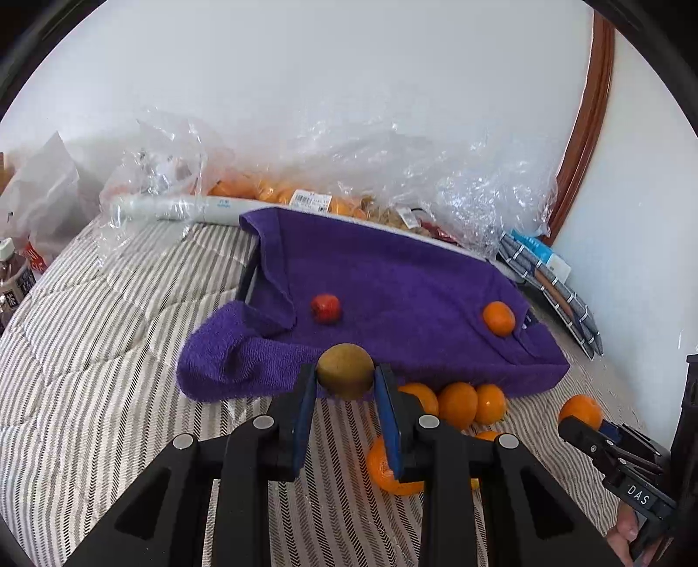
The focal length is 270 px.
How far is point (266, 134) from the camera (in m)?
0.363
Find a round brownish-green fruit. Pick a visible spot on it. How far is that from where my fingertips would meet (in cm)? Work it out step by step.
Where the fingertips would meet: at (345, 372), depth ≈ 13.1 cm
Round brownish-green fruit: at (345, 370), depth ≈ 11.2 cm
Forward = object depth - fingertip depth = 11.2 - 13.1 = -1.9 cm
Right of the fingertips ≈ 0.0 cm
Down from the fingertips ≈ -0.6 cm
Total distance = sqrt(forward^2 + right^2 + down^2) = sqrt((-1.9)^2 + 0.0^2 + (-0.6)^2) = 2.0 cm
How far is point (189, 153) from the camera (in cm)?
20.9
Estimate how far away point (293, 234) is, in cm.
28.6
